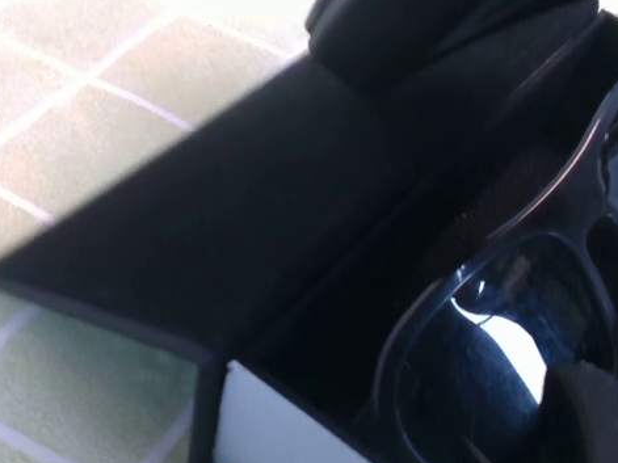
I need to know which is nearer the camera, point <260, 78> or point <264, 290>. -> Point <264, 290> is closer to the camera.
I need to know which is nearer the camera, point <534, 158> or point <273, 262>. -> Point <273, 262> is closer to the camera.
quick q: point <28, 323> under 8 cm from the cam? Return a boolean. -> False
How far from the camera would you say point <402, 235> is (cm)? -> Roughly 16.9 cm.
